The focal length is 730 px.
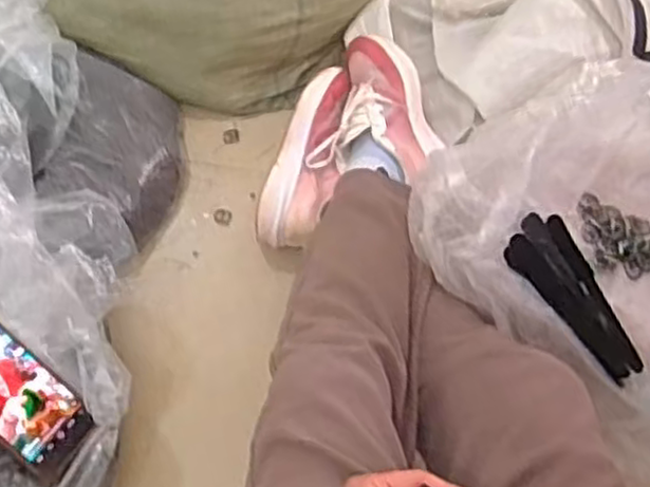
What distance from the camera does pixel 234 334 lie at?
859mm

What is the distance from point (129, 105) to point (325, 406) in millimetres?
505

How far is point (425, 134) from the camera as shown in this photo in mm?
876

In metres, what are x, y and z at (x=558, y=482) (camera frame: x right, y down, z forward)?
(0.163, 0.167, 0.535)

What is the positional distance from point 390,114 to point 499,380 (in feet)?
1.248

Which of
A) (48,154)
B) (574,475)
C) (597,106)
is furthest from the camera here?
(48,154)

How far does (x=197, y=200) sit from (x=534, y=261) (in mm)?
433

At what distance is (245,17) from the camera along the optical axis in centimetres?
88.8

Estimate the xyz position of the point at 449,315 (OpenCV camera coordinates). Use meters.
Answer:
(0.113, 0.065, 0.683)

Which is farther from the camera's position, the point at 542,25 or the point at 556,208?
the point at 542,25

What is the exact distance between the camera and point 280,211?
83.6 cm

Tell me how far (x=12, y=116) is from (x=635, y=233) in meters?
0.584

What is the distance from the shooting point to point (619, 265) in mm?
680

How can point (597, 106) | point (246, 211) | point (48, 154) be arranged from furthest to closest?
point (246, 211), point (48, 154), point (597, 106)

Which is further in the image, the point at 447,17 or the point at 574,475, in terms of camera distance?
the point at 447,17

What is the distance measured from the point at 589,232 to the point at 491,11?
389mm

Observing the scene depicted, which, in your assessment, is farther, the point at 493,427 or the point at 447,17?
the point at 447,17

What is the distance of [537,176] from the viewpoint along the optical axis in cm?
68.6

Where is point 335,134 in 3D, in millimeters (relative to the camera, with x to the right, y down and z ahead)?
(12, -127, 853)

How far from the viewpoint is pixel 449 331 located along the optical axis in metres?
0.675

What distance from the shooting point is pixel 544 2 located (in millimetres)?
901

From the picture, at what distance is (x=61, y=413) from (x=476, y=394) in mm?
374

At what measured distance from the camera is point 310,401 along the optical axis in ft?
1.750
